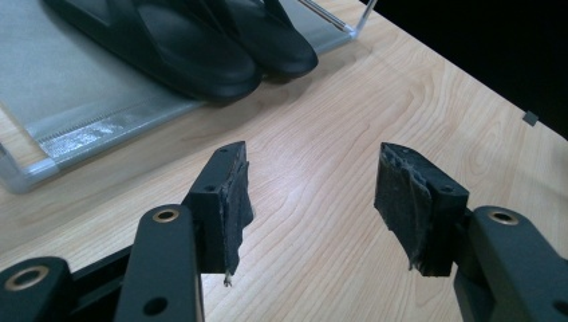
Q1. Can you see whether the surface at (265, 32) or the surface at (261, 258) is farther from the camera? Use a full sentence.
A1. Of the pair the surface at (265, 32) and the surface at (261, 258), the one farther out is the surface at (265, 32).

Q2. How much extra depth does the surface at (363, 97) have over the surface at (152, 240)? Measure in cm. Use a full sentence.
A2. How much farther the surface at (363, 97) is than the surface at (152, 240) from the camera: 31.4 cm.

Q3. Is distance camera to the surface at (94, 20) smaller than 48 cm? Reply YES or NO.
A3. YES

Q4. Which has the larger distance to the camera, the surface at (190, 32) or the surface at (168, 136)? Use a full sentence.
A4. Of the two, the surface at (190, 32) and the surface at (168, 136), the farther is the surface at (190, 32).

